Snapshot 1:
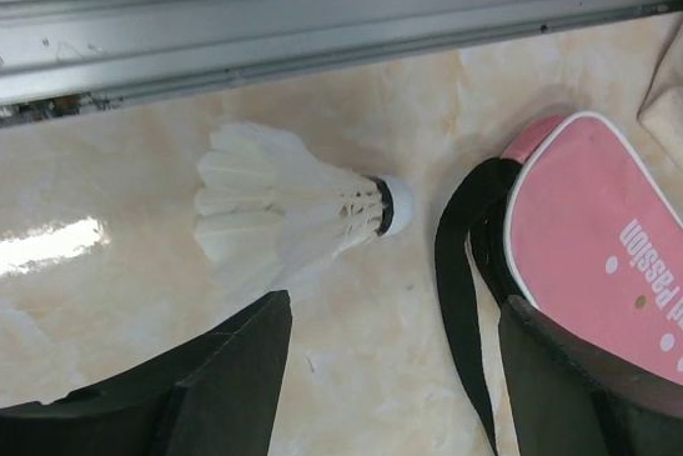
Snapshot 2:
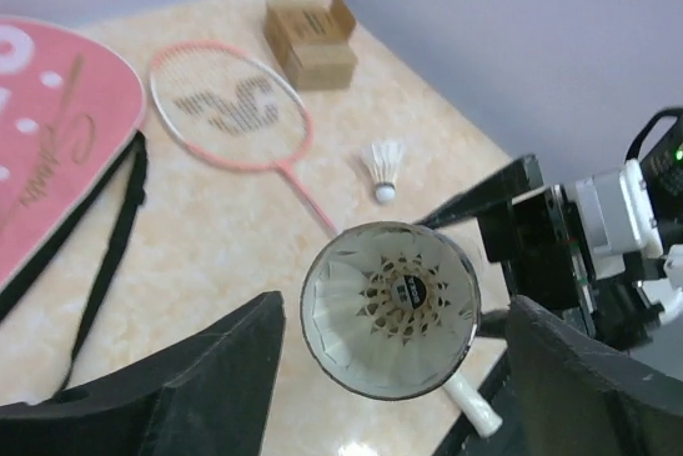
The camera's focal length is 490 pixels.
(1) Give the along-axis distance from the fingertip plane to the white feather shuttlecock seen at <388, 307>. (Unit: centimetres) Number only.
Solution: 3.0
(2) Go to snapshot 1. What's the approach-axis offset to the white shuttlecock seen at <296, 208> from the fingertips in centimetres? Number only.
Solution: 4.4
